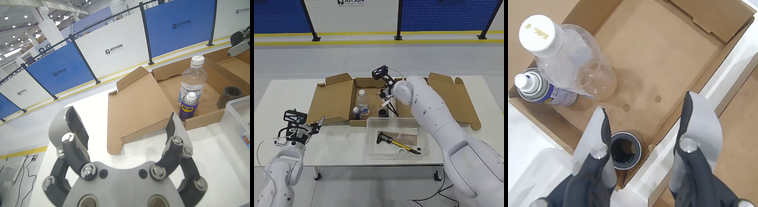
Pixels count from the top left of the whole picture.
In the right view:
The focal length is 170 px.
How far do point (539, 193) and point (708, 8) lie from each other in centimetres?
42.5

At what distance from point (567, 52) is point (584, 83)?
44 millimetres

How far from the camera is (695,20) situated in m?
0.296

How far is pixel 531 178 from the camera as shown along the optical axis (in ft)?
0.745

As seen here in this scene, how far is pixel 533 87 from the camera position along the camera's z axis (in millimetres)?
212

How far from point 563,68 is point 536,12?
0.609 ft

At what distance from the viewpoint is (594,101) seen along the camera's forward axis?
31.0cm

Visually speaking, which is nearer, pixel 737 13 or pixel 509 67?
pixel 737 13

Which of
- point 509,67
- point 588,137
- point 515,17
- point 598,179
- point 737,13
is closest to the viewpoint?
point 598,179

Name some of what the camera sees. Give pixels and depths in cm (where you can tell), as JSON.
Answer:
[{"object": "dark metal sleeve", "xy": [626, 151], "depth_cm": 27.8}, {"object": "clear bottle", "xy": [572, 68]}]

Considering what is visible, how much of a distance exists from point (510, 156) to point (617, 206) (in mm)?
217

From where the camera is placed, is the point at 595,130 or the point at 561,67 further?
the point at 561,67

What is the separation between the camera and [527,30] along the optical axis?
0.133 meters

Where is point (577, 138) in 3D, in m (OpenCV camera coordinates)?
(-0.090, 0.056, 0.287)

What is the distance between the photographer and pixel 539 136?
12.49 inches

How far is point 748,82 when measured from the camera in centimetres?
28.7

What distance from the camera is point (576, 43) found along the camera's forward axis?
0.543 ft

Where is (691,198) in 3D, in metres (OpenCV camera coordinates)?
(0.024, 0.038, 0.066)
